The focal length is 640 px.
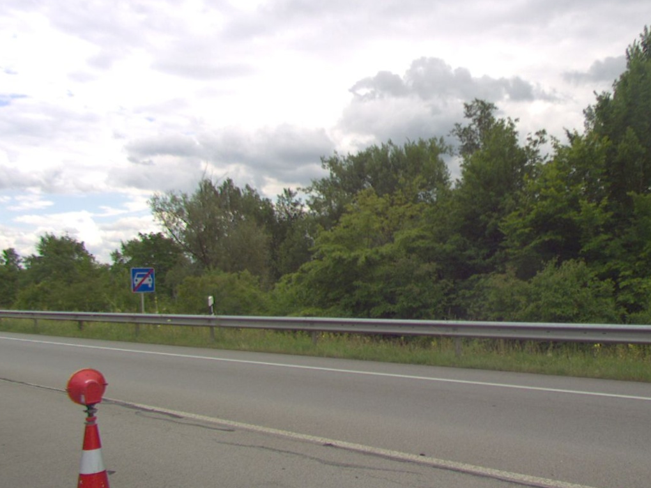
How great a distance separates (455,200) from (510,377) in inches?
422

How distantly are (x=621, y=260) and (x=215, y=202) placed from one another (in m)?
40.4

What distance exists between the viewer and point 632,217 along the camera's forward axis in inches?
680

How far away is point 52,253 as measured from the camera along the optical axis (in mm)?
61384

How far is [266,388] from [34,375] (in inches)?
207

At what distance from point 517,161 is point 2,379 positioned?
1453 centimetres

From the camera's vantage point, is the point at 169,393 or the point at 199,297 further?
the point at 199,297

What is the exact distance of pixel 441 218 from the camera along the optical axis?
67.9ft

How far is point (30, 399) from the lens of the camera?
9.59 metres

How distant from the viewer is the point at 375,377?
10372 mm

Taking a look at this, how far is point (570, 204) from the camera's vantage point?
16.3 meters

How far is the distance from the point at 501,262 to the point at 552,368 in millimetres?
8765

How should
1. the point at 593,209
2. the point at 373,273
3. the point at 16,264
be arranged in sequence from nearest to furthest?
the point at 593,209, the point at 373,273, the point at 16,264

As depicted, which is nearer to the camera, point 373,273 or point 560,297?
point 560,297

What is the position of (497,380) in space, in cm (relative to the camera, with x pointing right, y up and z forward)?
(271, -209, 970)

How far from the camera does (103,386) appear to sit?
10683 millimetres

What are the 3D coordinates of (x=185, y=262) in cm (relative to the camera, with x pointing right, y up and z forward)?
(-935, -127, 4508)

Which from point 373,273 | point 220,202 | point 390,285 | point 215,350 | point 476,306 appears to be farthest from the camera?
point 220,202

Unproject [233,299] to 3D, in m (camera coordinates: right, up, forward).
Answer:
(-3.53, -2.16, 25.62)

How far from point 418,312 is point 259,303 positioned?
6.72 metres

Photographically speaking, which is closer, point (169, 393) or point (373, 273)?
point (169, 393)

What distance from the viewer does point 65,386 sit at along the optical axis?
429 inches

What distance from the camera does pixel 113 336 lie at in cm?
2064
